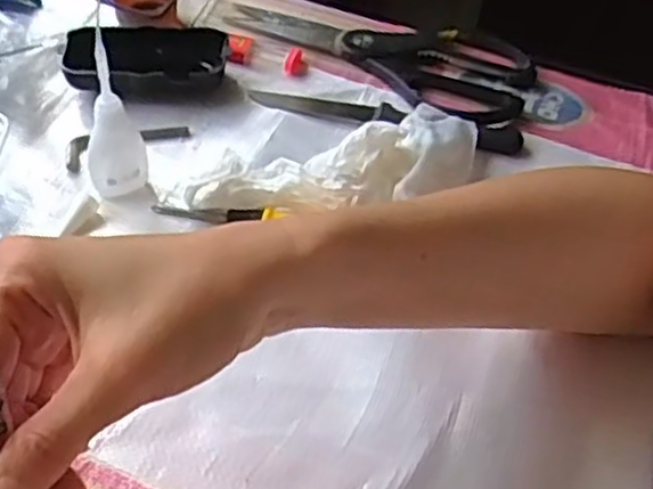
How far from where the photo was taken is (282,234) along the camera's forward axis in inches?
11.34

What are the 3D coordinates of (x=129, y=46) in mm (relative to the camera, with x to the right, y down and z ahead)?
(-136, -136, 553)

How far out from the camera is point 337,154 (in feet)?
1.555

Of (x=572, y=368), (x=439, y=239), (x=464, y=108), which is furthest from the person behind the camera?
(x=464, y=108)

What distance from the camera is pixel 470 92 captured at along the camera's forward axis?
57.0 centimetres

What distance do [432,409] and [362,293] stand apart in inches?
4.19

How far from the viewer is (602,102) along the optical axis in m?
0.586

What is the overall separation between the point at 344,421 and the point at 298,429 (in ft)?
0.076

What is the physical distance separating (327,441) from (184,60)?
11.87 inches

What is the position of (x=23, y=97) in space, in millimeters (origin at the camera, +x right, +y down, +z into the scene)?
(-200, -97, 524)

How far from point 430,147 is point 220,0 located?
241 millimetres

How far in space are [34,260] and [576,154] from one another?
39.2cm

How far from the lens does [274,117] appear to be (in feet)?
1.757

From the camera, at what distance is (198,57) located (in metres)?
0.563

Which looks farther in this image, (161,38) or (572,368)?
(161,38)

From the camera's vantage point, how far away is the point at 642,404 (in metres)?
0.416

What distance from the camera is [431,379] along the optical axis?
410mm

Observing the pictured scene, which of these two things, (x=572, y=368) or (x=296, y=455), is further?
(x=572, y=368)

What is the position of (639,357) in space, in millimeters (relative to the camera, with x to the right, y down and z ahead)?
(161, 59, 431)

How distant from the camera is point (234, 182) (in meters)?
0.462

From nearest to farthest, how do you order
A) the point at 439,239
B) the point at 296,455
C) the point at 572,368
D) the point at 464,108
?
the point at 439,239, the point at 296,455, the point at 572,368, the point at 464,108

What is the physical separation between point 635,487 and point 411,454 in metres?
0.105

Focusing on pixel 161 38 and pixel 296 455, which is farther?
pixel 161 38
